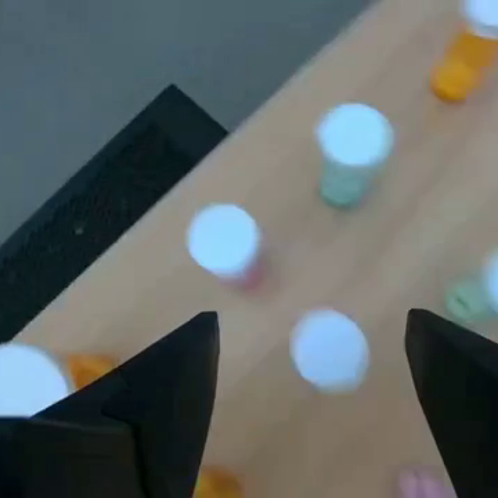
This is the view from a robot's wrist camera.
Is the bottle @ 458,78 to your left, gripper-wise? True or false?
False
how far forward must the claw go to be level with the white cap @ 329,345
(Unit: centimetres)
3.8 cm
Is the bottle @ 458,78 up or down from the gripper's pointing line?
Up
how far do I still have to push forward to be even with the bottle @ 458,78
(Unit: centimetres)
14.6 cm
